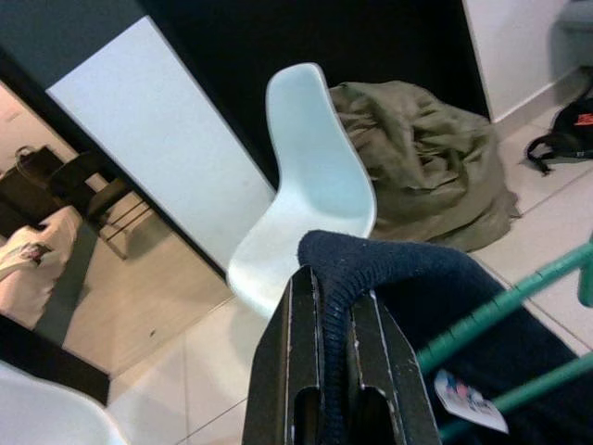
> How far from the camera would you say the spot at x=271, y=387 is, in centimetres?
Somewhere near 6.9 centimetres.
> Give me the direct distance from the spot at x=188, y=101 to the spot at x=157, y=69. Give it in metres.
roughly 0.109 metres
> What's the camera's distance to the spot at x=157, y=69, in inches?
About 38.7 inches.
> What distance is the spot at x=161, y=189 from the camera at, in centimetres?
Somewhere near 111.4 centimetres.
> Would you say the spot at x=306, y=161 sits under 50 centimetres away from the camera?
no
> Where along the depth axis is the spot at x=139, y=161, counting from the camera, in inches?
Maybe 41.8 inches.
